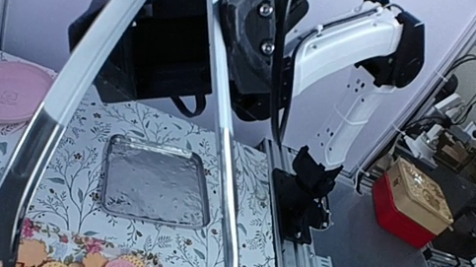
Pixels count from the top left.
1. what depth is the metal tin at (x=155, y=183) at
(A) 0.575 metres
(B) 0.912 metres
A
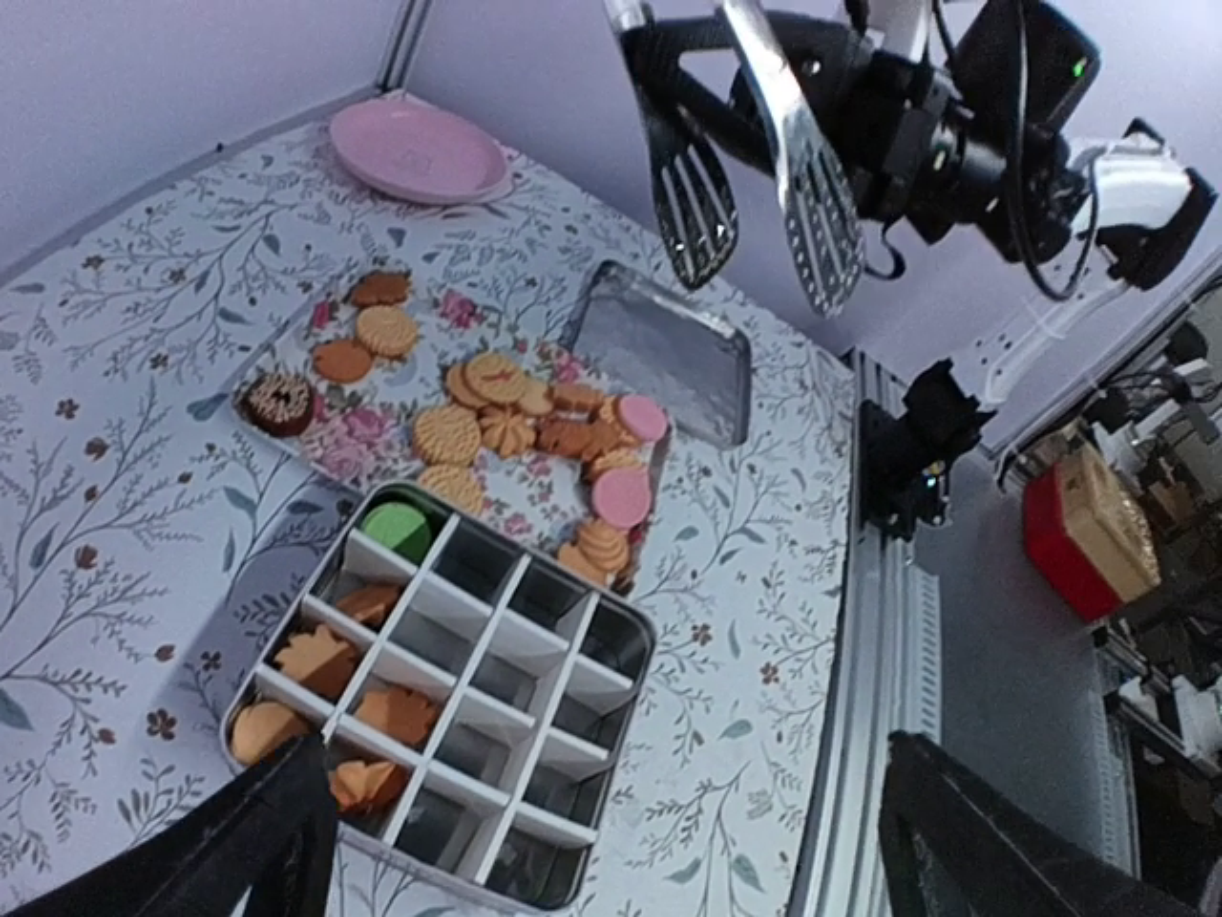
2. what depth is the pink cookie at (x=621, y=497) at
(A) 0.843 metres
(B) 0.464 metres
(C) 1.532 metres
B
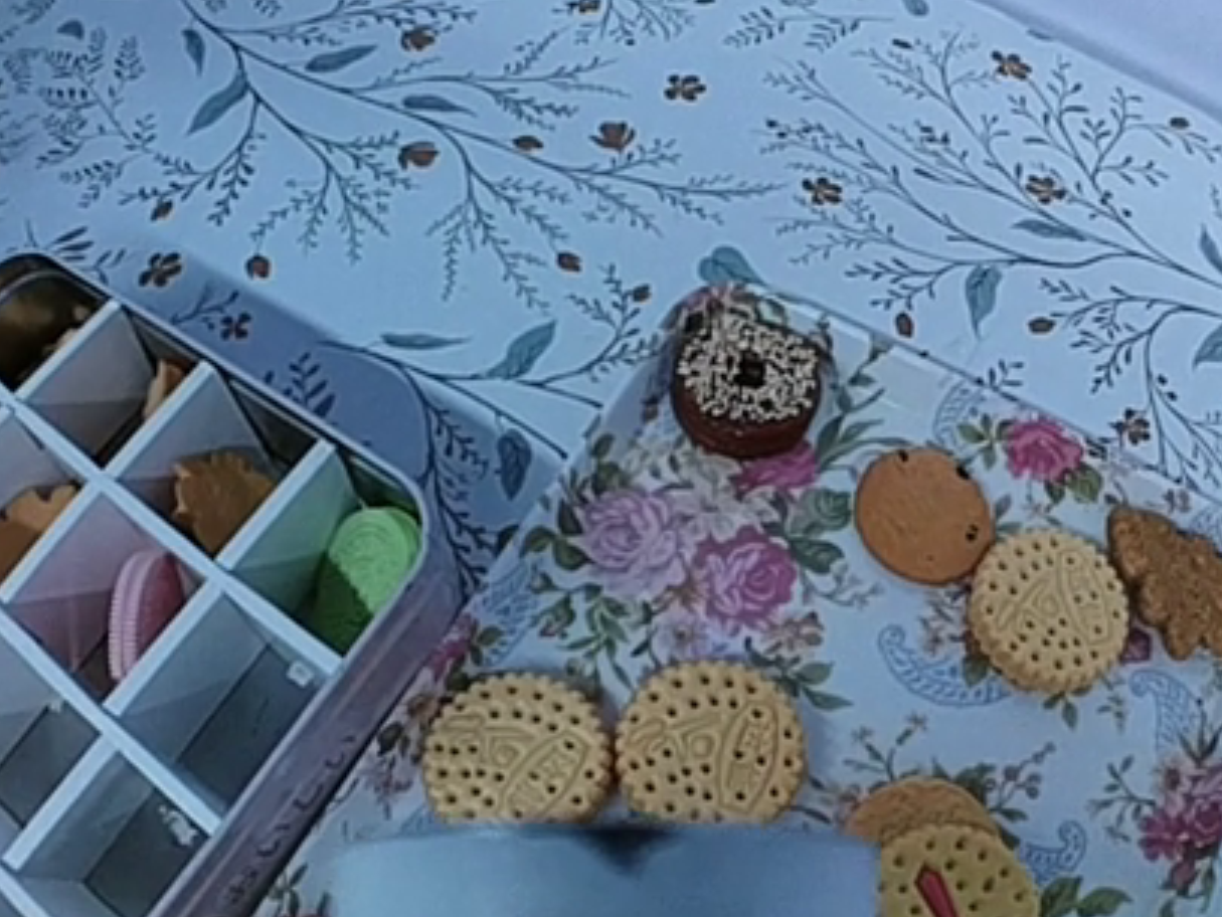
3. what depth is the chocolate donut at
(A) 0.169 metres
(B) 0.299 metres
B
